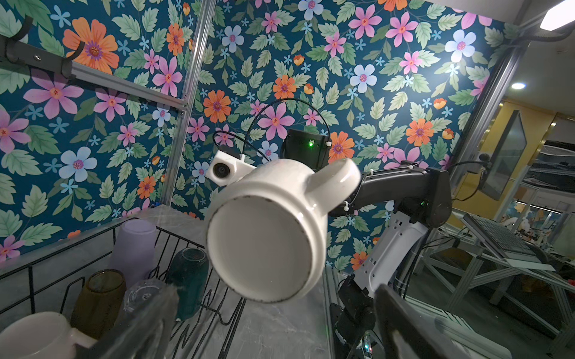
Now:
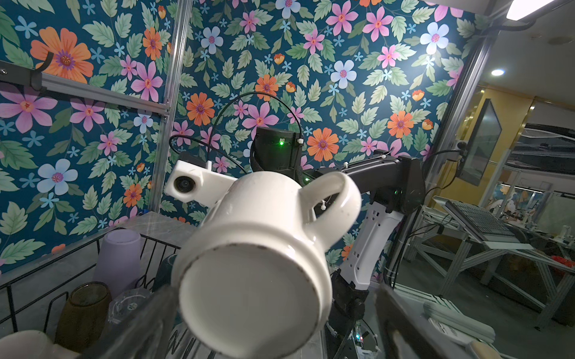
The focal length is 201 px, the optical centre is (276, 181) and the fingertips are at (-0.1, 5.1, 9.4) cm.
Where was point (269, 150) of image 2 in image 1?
[299, 150]
